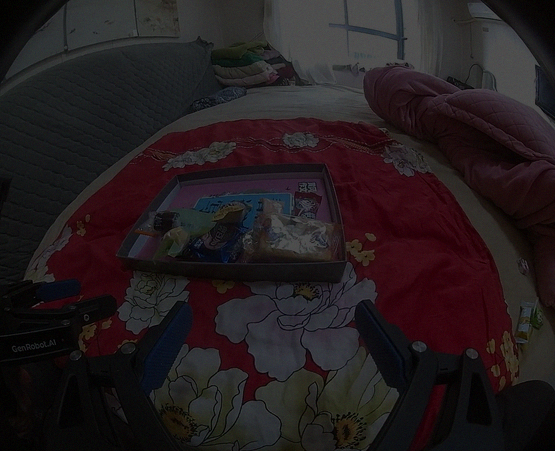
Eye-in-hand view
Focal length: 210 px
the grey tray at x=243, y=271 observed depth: 22.1 cm
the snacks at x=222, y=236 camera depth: 25.6 cm
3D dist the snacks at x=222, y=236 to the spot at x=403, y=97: 71.0 cm
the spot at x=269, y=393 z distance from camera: 14.5 cm
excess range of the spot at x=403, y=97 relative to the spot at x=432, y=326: 31.1 cm
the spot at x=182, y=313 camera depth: 10.2 cm
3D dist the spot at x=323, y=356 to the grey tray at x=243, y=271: 11.8 cm
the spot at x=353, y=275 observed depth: 22.7 cm
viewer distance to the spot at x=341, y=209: 30.9 cm
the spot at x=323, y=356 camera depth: 16.4 cm
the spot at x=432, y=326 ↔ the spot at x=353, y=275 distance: 11.1 cm
